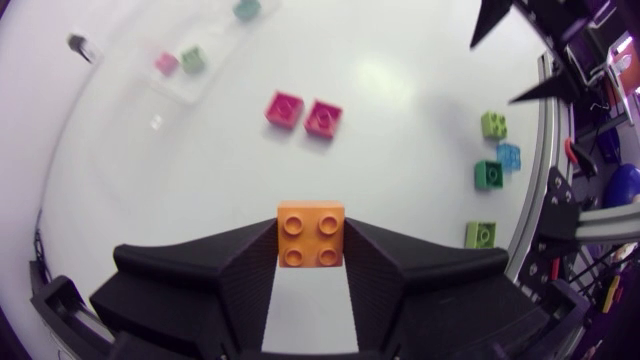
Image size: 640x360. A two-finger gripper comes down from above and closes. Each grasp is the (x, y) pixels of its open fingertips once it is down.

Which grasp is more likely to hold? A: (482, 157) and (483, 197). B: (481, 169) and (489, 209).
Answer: A

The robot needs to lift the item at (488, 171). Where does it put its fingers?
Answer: [[460, 161], [506, 191]]

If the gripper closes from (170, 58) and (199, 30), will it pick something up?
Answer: No

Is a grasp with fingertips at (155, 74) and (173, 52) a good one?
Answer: Yes

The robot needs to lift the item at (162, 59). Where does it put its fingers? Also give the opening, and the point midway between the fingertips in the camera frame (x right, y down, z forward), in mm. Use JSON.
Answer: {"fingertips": [[154, 74], [173, 51]], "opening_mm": 51, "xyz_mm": [-244, -167, 292]}

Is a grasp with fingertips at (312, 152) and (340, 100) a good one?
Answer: Yes

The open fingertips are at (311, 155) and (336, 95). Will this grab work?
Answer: Yes

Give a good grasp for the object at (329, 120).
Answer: [[310, 149], [334, 100]]

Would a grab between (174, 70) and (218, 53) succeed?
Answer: Yes

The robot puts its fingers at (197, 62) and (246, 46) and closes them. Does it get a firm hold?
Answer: No

